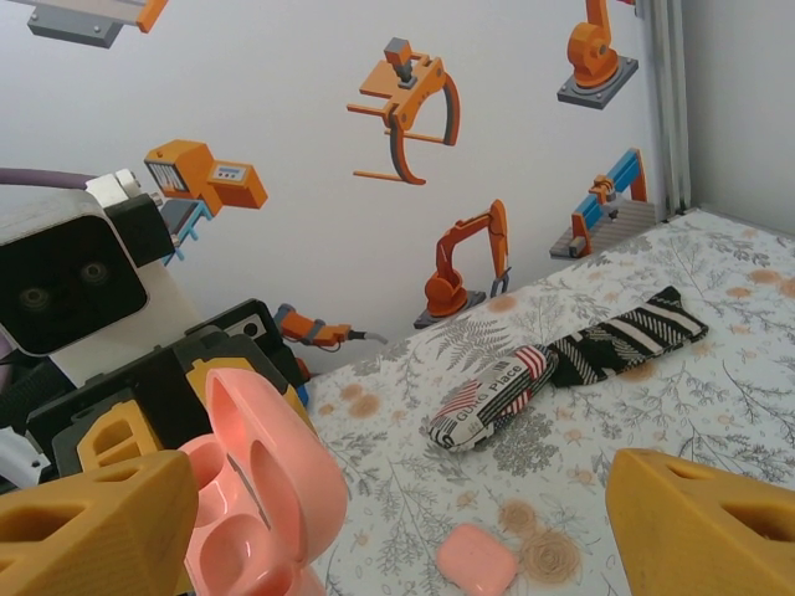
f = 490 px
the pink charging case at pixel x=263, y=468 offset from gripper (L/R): Left: 3.1 centimeters.
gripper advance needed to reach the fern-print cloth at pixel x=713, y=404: 27.9 centimeters.
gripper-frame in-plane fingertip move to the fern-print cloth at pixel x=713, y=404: Right: 28.2 centimeters, then down: 20.7 centimeters.
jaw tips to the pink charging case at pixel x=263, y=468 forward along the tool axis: 1.2 centimeters.
